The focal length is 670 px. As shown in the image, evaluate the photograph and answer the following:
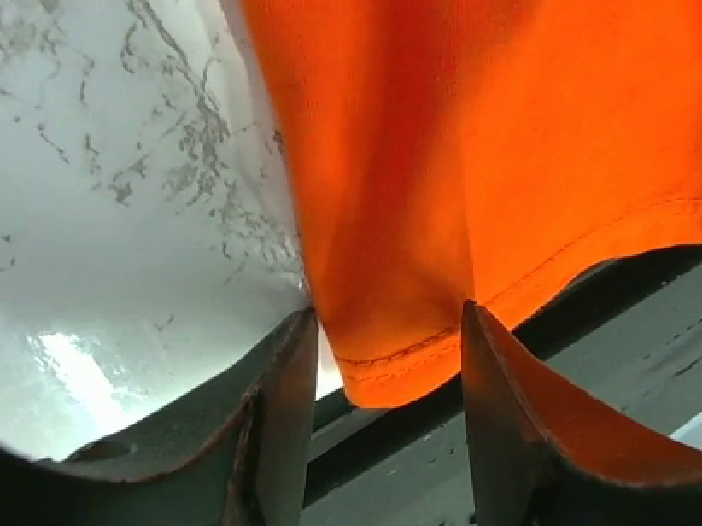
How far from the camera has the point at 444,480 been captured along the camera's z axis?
0.737ft

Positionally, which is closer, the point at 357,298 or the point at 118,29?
the point at 118,29

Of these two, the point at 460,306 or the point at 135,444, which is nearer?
the point at 135,444

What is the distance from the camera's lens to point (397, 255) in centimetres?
13.9

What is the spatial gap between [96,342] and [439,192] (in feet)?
0.236

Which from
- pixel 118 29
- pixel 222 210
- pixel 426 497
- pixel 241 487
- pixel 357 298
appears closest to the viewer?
pixel 241 487

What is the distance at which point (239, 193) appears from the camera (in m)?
0.125

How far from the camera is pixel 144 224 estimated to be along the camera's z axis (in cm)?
11.9

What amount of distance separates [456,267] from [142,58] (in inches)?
3.06

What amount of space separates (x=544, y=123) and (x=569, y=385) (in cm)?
6.6

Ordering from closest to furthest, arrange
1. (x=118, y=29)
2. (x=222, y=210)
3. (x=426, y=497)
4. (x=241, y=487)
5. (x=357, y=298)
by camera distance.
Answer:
(x=241, y=487)
(x=118, y=29)
(x=222, y=210)
(x=357, y=298)
(x=426, y=497)

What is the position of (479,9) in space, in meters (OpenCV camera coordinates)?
(0.023, -0.045, 0.117)

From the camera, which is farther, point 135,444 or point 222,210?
point 222,210

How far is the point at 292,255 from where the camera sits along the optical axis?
140 millimetres

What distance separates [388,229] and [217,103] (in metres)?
0.043

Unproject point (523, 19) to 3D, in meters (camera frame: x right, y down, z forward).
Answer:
(0.032, -0.046, 0.122)

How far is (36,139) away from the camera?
102mm

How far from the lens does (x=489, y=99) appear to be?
0.423 feet

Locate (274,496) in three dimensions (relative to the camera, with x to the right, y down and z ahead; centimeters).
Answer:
(-1.1, 3.3, 9.7)

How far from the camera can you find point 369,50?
11.6 centimetres

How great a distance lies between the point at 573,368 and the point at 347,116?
0.144m

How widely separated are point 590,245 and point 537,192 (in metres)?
0.032

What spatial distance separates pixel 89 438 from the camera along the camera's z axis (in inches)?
5.58
